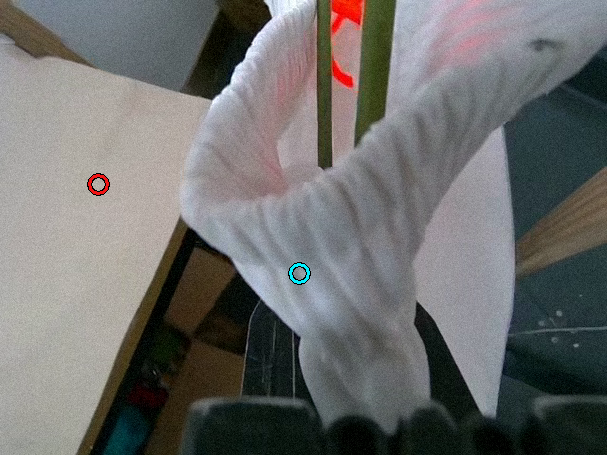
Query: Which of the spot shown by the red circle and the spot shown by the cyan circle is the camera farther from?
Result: The spot shown by the red circle.
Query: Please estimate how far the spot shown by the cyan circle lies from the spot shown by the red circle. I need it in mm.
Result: 431 mm.
